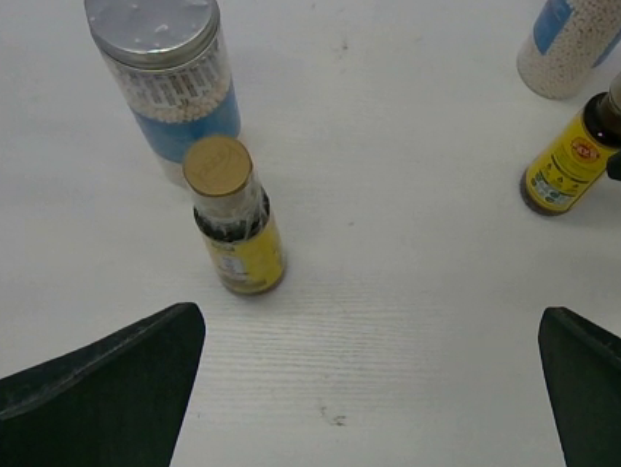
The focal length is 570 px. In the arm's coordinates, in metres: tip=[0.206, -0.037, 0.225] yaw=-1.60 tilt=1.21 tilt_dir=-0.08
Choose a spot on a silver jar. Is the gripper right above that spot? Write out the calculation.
Silver jar: at (153, 12)
Where the gripper would land: (334, 390)
Gap right in the image ≈ -0.093 m
Gap up in the image ≈ 0.149 m
Image right, in the arm's axes = (cos(yaw), sin(yaw)) = (cos(-1.60), sin(-1.60)) = (-0.029, -1.000)
Image up, in the arm's axes = (-sin(yaw), cos(yaw)) = (1.000, -0.029)
Move = gap right × image right + gap up × image up = -0.093 × (-0.029, -1.000) + 0.149 × (1.000, -0.029) = (0.152, 0.089) m
Goal = tip + move = (0.206, -0.037) + (0.152, 0.089) = (0.358, 0.052) m
Length of the move = √(0.152² + 0.089²) = 0.176 m
Lined up (within 0.02 m)? 0.176 ≥ 0.02, so no
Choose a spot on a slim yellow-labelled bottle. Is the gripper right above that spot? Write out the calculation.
Slim yellow-labelled bottle: at (607, 126)
Where the gripper would land: (334, 390)
Gap right in the image ≈ 0.139 m
Gap up in the image ≈ 0.135 m
Image right, in the arm's axes = (cos(yaw), sin(yaw)) = (cos(-1.60), sin(-1.60)) = (-0.029, -1.000)
Image up, in the arm's axes = (-sin(yaw), cos(yaw)) = (1.000, -0.029)
Move = gap right × image right + gap up × image up = 0.139 × (-0.029, -1.000) + 0.135 × (1.000, -0.029) = (0.131, -0.143) m
Goal = tip + move = (0.206, -0.037) + (0.131, -0.143) = (0.337, -0.180) m
Length of the move = √(0.131² + (-0.143)²) = 0.194 m
Lined up (within 0.02 m)? 0.194 ≥ 0.02, so no
